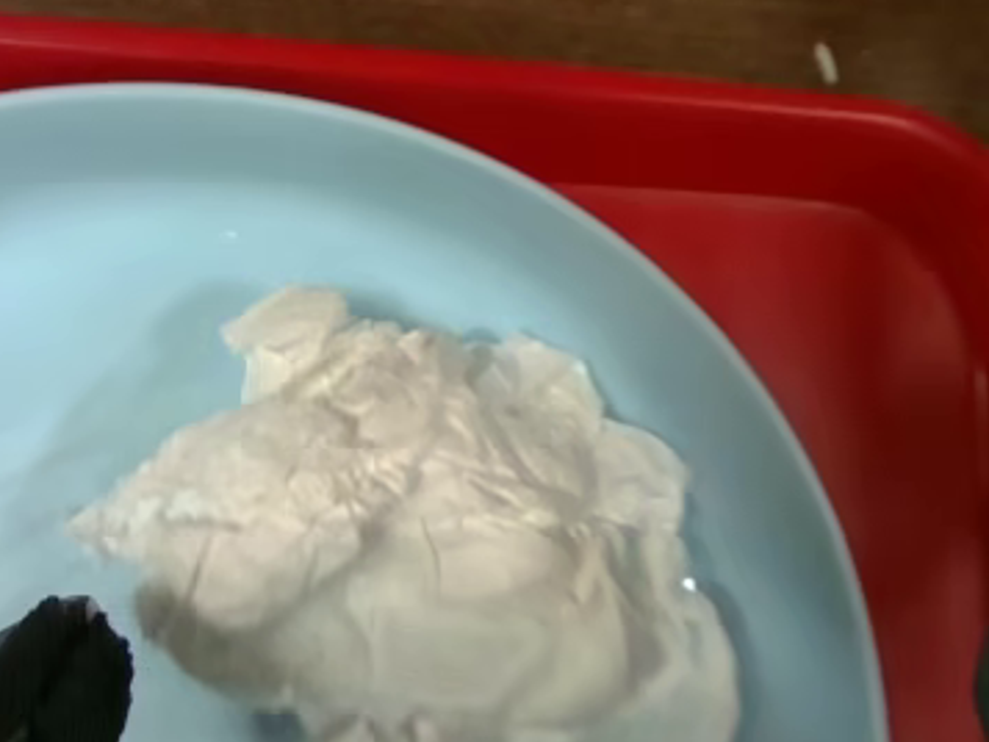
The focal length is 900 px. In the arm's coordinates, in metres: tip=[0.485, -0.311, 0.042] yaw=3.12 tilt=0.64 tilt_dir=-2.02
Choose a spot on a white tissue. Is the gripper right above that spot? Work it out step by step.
White tissue: at (400, 532)
Where the gripper would land: (508, 620)
Gap right in the picture ≈ -0.013 m
Gap up in the picture ≈ 0.011 m
Picture right, in the arm's axes = (cos(yaw), sin(yaw)) = (cos(3.12), sin(3.12)) = (-1.000, 0.022)
Picture up, in the arm's axes = (-sin(yaw), cos(yaw)) = (-0.022, -1.000)
Move = gap right × picture right + gap up × picture up = -0.013 × (-1.000, 0.022) + 0.011 × (-0.022, -1.000) = (0.013, -0.011) m
Target = tip + move = (0.485, -0.311) + (0.013, -0.011) = (0.498, -0.322) m
Length of the move = √(0.013² + (-0.011)²) = 0.017 m
Lined up (within 0.02 m)? 0.017 < 0.02, so yes
